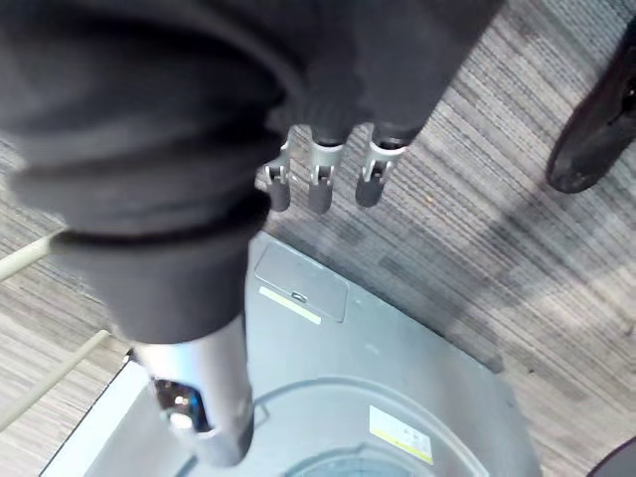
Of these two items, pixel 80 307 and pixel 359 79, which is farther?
pixel 80 307

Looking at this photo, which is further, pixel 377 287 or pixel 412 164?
pixel 377 287

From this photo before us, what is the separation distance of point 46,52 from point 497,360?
71.4 cm

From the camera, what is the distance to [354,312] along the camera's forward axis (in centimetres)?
47.6

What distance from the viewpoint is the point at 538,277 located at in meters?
0.473

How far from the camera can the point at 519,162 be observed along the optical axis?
0.388 meters

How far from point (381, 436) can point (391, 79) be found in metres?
0.385

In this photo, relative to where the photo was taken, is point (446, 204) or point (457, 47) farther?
point (446, 204)

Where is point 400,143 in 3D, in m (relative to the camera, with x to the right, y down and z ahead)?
(0.037, -0.043, 0.122)

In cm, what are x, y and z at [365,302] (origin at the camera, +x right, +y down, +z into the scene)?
(9.5, 8.9, 50.9)

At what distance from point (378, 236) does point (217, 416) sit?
426 mm

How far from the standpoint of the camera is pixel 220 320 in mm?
61

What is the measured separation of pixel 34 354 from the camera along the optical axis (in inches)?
35.66

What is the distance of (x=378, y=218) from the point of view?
1.487ft

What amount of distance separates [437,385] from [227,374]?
48.5 cm

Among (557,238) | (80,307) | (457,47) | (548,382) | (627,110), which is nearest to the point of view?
(457,47)

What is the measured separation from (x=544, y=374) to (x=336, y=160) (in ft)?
2.257

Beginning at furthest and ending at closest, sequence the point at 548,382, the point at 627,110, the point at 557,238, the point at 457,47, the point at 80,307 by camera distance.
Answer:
the point at 80,307
the point at 548,382
the point at 557,238
the point at 627,110
the point at 457,47

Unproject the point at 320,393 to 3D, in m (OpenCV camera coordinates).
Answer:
(0.013, 0.165, 0.348)

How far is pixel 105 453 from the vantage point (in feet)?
0.832

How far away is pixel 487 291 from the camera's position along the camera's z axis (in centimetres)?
49.7

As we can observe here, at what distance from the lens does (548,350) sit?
549 mm

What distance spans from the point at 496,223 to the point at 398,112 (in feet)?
1.416
